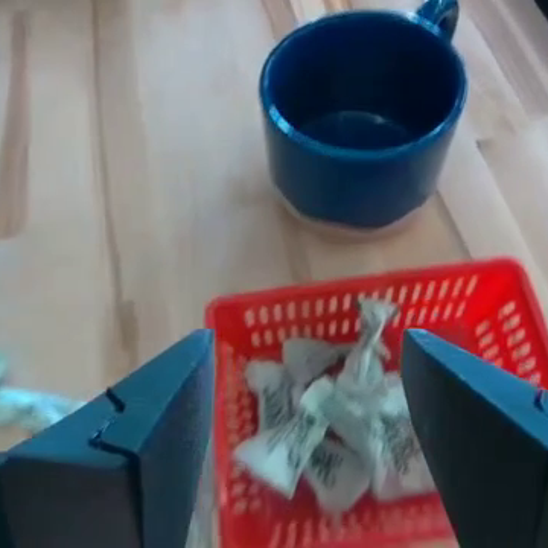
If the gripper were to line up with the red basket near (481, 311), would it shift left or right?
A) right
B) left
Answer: A
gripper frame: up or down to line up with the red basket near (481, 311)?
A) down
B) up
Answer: A
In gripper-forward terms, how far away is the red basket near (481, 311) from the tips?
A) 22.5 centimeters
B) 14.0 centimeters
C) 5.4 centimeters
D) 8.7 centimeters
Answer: B
